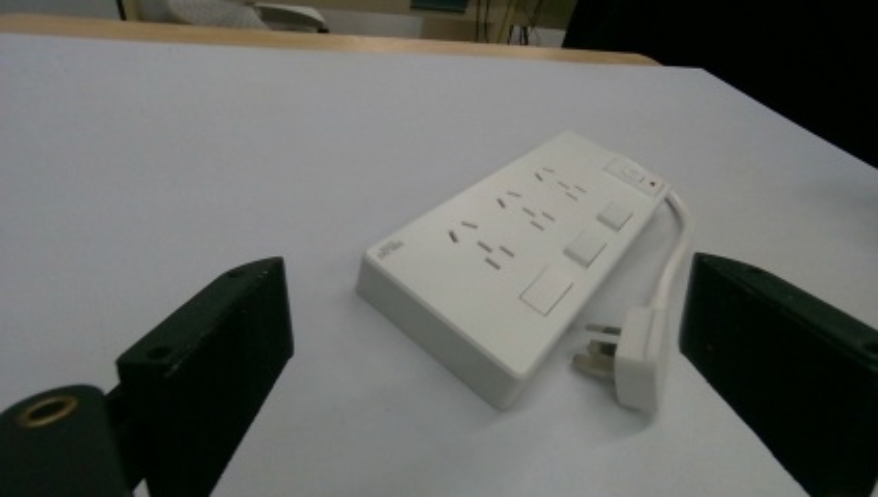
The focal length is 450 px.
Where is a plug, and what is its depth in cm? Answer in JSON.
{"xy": [624, 357], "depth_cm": 17.9}
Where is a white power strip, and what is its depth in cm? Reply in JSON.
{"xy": [483, 278], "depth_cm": 20.0}
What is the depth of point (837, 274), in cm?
31.6
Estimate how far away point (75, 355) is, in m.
0.16
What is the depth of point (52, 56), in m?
0.30
